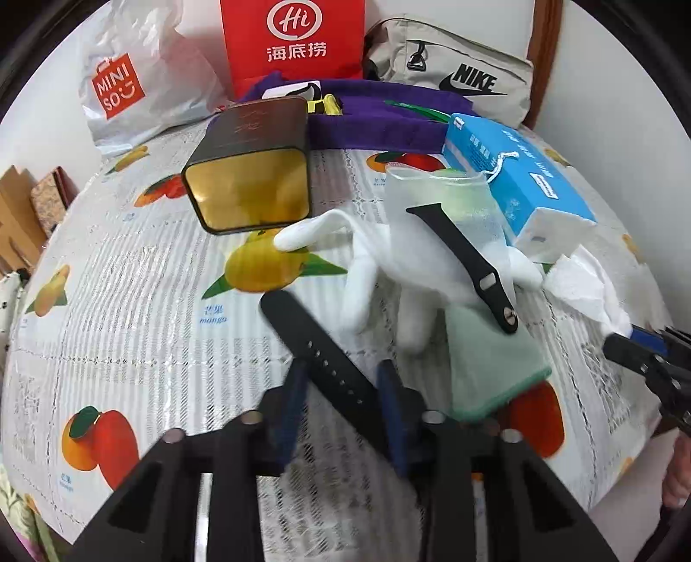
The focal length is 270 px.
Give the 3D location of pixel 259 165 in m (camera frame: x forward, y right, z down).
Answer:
(0.134, -0.047, -0.078)

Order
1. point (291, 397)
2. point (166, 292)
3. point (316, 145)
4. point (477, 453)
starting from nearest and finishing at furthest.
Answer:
point (477, 453), point (291, 397), point (166, 292), point (316, 145)

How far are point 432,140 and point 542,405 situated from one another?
0.261 m

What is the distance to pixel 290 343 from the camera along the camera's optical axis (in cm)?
12.9

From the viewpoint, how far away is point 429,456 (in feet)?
0.214

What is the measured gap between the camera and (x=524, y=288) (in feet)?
0.480

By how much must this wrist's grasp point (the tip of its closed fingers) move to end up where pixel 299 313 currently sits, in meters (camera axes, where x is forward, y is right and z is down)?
(0.006, -0.022, -0.028)

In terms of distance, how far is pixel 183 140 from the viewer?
10.83 inches

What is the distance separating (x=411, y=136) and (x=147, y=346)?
11.46 inches

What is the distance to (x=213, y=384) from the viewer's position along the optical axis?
0.119m

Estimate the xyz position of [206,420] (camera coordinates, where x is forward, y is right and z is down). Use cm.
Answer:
(10.9, -6.6, 5.9)

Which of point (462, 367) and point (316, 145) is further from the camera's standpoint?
point (316, 145)

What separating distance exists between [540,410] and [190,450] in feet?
0.562

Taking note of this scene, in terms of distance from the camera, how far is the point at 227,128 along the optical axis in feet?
0.477

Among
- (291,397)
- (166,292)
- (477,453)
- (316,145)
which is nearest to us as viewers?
(477,453)

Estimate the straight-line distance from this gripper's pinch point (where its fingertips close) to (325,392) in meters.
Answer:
0.016

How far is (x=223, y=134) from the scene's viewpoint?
0.462 feet

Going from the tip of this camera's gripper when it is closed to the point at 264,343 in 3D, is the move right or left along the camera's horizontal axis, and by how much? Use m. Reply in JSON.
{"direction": "left", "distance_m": 0.039}

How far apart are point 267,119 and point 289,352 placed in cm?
15.5

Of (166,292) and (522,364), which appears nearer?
(522,364)

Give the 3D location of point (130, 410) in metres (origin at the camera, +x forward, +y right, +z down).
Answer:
(0.106, -0.120, 0.062)

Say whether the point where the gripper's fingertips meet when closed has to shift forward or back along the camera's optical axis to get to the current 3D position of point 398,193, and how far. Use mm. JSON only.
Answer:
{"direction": "forward", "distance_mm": 25}

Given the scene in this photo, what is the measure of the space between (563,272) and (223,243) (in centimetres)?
22.6

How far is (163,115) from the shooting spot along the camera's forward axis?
0.855 feet

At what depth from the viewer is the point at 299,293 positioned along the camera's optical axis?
149mm

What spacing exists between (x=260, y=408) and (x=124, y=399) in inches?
4.06

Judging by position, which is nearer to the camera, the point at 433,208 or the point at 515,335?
the point at 515,335
